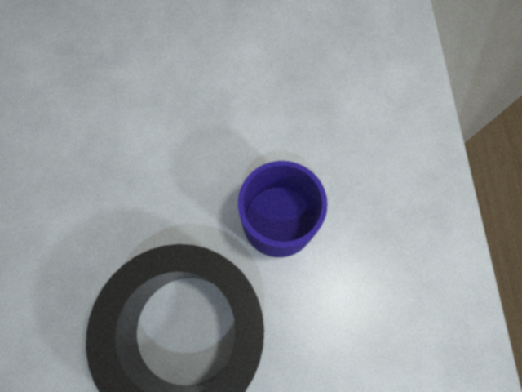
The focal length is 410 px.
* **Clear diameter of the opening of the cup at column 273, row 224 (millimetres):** 53
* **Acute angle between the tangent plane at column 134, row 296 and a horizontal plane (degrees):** 89
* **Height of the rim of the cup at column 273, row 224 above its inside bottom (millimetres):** 48
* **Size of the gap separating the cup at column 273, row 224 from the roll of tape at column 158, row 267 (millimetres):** 21
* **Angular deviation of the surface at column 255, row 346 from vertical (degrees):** 90
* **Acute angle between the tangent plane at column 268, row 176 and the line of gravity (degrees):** 1
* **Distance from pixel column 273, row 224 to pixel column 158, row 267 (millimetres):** 95
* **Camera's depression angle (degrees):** 74
